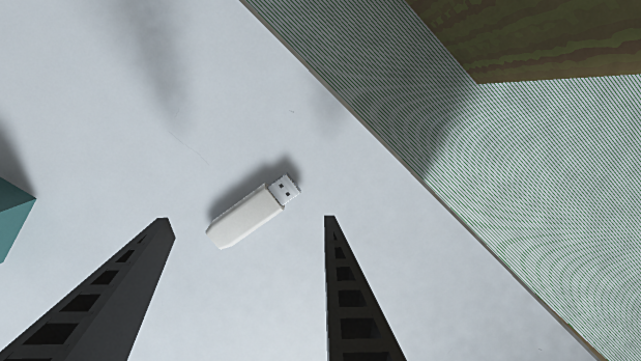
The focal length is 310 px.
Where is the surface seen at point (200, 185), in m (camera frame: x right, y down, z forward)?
(-0.061, 0.002, 0.161)

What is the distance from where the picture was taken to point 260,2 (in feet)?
2.884

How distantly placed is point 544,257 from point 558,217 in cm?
15.3

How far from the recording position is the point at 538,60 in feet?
2.037

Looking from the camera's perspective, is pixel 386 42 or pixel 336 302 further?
pixel 386 42

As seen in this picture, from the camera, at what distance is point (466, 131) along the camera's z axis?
97.5 cm

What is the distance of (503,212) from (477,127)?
30.8 centimetres

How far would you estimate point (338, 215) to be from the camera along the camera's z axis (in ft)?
0.544

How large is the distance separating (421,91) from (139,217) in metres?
0.920

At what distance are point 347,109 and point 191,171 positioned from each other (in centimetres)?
8.4

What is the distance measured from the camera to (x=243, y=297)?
0.586 feet

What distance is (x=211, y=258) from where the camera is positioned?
0.565ft

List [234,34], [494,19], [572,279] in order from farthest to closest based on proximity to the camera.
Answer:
[572,279] > [494,19] > [234,34]

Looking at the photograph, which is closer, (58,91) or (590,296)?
(58,91)

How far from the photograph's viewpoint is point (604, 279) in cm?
111.6

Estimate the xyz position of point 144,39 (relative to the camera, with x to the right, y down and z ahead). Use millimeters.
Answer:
(-80, -63, 143)

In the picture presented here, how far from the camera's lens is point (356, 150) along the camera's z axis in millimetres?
157
